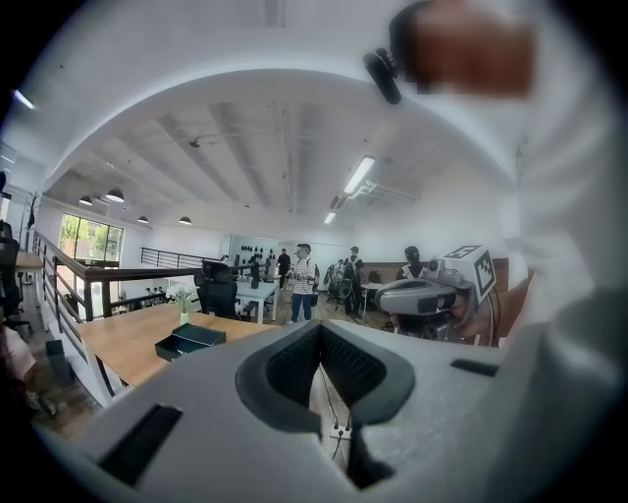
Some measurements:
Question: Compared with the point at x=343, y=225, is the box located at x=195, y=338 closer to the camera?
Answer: Yes.

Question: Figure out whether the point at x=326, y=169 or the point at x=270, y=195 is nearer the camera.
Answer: point at x=326, y=169

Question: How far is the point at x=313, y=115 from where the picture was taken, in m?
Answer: 1.89

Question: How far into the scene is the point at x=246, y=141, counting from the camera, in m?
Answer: 2.64

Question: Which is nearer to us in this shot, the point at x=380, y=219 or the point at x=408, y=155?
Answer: point at x=408, y=155

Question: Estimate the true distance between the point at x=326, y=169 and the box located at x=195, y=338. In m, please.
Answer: 3.74

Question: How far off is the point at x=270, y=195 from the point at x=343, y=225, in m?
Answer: 3.11

